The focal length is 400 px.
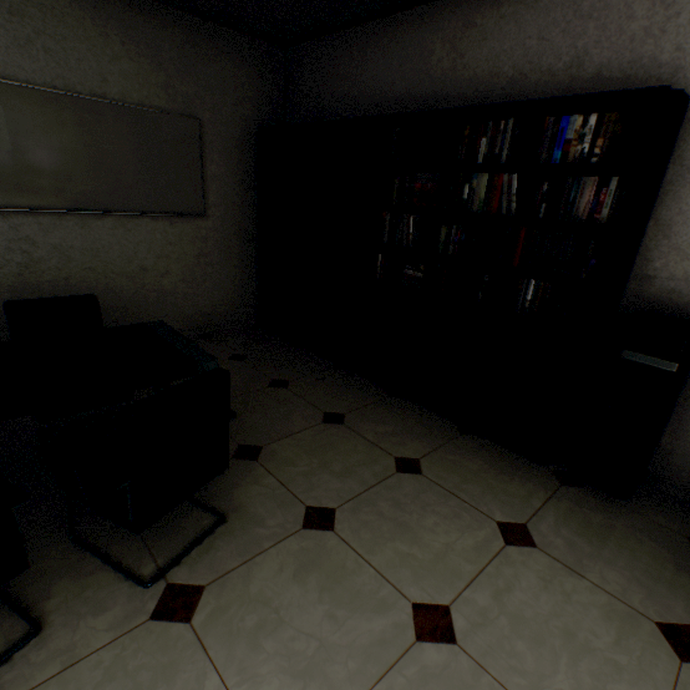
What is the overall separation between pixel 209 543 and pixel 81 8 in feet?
13.4

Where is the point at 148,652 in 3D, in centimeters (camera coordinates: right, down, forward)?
(-72, 114, 142)

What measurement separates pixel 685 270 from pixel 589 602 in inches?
74.2

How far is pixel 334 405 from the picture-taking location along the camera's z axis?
3.29m

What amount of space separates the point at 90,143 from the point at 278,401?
273 cm

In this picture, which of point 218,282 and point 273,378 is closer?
point 273,378

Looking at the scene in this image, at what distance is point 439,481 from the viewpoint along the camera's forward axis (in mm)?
2452

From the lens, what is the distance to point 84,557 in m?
1.79

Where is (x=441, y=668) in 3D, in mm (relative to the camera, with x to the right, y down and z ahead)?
(362, 1218, 1422)

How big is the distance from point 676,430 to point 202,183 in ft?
14.9

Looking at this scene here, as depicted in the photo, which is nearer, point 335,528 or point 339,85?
point 335,528

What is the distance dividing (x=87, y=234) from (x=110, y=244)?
0.19m

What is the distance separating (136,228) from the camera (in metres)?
3.99

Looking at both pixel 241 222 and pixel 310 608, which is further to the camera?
pixel 241 222

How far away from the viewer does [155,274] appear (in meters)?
4.22

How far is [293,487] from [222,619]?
827mm

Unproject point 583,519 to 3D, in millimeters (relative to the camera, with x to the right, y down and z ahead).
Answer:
(1371, 1012, 2207)

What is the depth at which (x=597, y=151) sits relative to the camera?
7.25 ft

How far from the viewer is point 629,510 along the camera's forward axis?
2312 mm

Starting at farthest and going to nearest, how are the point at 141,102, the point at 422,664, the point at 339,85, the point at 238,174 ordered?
the point at 238,174
the point at 339,85
the point at 141,102
the point at 422,664

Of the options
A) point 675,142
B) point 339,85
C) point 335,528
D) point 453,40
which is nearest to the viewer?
point 335,528

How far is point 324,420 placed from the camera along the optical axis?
306 centimetres

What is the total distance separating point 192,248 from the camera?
4400 millimetres
